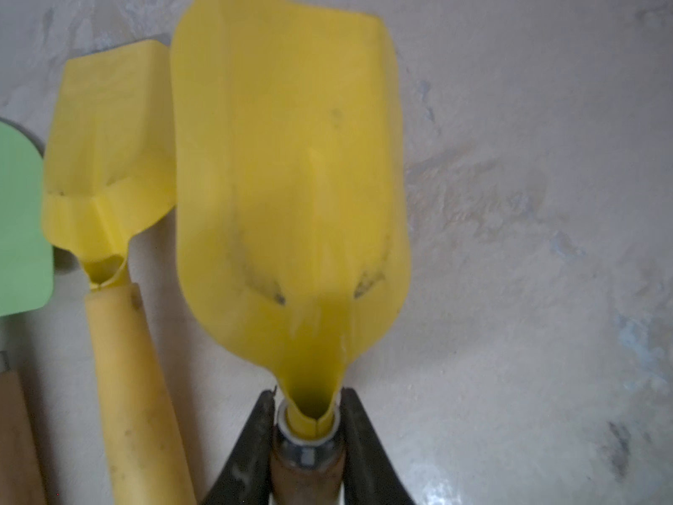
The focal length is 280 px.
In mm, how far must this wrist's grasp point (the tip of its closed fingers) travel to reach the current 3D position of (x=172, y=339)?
70

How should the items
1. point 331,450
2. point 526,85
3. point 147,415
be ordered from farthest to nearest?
point 526,85 > point 147,415 > point 331,450

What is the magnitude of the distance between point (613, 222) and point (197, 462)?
0.20 m

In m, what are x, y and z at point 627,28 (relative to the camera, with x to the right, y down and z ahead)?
(0.129, -0.093, 0.140)

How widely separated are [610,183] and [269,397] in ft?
0.53

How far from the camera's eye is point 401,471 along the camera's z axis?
4.82 inches

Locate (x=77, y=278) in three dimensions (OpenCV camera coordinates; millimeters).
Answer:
(-121, 11, 119)

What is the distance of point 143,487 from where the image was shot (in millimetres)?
91

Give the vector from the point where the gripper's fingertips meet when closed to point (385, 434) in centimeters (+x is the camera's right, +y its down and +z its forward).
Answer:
(3.0, 2.2, 2.8)

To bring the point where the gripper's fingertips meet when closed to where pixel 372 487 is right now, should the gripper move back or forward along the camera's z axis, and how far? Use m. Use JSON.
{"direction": "back", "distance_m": 0.034}

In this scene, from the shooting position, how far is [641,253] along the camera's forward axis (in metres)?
0.13

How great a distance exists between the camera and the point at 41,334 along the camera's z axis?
11.7 centimetres

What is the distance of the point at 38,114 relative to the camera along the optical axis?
0.403 feet

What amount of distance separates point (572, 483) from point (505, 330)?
0.203ft

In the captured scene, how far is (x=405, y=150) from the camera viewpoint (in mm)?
131

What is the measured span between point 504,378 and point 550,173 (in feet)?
0.28

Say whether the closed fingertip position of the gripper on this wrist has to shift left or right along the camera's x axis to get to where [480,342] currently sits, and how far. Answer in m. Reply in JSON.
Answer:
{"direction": "right", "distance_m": 0.070}

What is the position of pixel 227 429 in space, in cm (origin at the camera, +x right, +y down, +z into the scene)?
(-4.8, 7.2, 11.9)

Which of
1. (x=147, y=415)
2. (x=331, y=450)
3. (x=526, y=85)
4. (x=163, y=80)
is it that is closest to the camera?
(x=331, y=450)

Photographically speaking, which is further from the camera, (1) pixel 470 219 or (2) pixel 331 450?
(1) pixel 470 219

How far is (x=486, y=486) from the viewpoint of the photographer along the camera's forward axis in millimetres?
124

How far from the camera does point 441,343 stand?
12.7cm

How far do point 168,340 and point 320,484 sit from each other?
8.8cm

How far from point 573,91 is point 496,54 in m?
0.04

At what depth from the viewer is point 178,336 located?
0.12m

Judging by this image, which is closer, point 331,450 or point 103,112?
point 331,450
